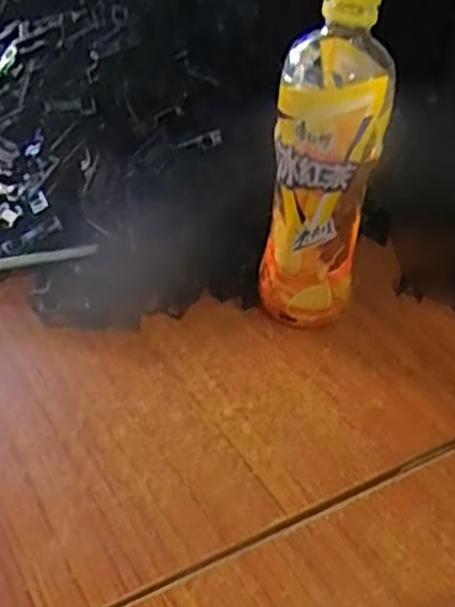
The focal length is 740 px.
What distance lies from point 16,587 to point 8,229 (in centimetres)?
27.6

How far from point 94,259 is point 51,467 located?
7.35 inches

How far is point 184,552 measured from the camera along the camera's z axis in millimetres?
371

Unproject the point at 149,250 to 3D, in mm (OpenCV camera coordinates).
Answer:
(-57, -38, 554)

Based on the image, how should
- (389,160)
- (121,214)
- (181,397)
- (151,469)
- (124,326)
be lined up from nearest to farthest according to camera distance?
1. (151,469)
2. (181,397)
3. (124,326)
4. (121,214)
5. (389,160)

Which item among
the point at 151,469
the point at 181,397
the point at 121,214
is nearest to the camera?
the point at 151,469

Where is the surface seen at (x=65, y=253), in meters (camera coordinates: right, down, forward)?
(-0.115, -0.035, 0.546)

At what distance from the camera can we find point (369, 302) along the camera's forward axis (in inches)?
21.97

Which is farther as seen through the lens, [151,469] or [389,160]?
[389,160]

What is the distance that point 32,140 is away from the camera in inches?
23.96

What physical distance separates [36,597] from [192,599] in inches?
2.88

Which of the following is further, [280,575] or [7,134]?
[7,134]

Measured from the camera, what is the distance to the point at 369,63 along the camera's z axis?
44.1 centimetres

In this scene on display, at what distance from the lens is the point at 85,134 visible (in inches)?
23.75

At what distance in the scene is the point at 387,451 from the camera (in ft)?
1.428

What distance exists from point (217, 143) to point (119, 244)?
119 mm

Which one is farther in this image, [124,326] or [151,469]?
[124,326]

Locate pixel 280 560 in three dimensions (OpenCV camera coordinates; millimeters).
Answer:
(27, 132, 368)

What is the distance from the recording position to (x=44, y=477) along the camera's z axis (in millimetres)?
405

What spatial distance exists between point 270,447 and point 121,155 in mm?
271

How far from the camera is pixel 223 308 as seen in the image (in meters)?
0.544

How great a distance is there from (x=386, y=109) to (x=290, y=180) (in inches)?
2.80

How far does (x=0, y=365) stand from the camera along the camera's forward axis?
475 mm
